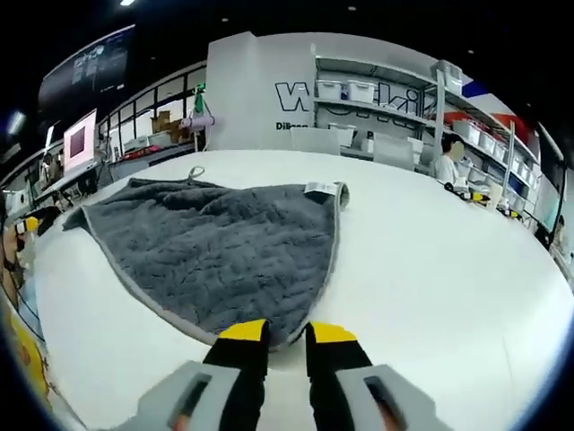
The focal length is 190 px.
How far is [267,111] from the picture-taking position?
92.17 inches

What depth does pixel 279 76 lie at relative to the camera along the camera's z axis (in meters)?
2.031

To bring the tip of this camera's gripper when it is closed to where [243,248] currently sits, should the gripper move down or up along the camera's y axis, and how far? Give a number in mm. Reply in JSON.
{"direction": "up", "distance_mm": 36}

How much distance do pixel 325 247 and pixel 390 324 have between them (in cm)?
11.2

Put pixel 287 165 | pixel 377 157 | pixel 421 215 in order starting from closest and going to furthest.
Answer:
pixel 421 215
pixel 287 165
pixel 377 157

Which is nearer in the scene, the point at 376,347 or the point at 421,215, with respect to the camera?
the point at 376,347

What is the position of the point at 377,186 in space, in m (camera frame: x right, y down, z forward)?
(0.265, -0.133, 0.509)

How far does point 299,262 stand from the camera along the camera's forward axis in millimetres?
193

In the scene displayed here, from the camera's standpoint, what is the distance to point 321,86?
162.1 cm

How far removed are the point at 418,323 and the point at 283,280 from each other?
141 millimetres

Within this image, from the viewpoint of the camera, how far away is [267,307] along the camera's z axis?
0.471ft

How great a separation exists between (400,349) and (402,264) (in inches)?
4.84

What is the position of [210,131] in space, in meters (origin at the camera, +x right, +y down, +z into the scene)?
(-1.220, -1.559, 2.486)

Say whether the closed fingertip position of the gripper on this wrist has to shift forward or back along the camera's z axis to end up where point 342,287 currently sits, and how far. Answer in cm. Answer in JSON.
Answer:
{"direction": "forward", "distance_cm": 5.3}

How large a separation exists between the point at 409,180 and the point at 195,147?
106.62 inches

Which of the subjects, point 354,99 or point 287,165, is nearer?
point 287,165

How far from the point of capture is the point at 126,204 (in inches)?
11.51

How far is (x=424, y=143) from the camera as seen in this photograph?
74.28 inches

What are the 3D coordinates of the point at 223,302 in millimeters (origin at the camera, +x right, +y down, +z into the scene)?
(-54, 59, 144)

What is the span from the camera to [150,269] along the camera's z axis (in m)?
0.164

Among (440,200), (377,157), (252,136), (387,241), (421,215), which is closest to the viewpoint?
(387,241)

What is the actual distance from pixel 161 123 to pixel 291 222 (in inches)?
122.16

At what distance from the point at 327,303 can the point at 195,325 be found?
0.117 metres

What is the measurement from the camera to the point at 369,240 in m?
0.257

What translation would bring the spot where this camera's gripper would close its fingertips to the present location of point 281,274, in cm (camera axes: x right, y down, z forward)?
(-1.8, -1.4, 4.9)

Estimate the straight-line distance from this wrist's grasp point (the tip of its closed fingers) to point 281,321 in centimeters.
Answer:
2.3

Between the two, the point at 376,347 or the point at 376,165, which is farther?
the point at 376,165
